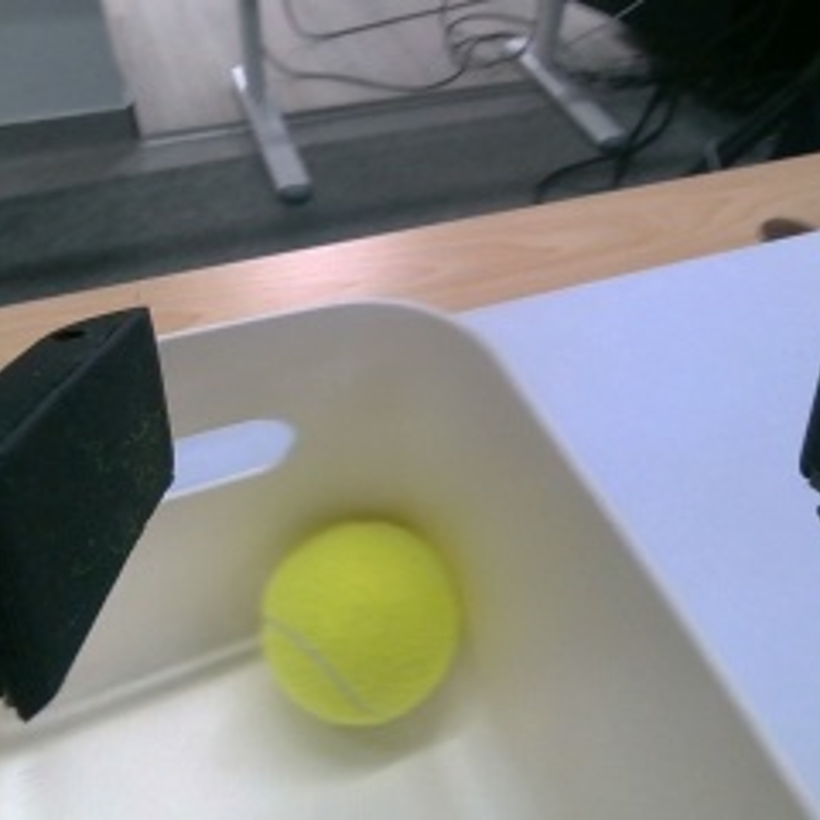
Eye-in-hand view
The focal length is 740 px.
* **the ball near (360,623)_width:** 65 mm
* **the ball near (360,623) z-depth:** 234 mm
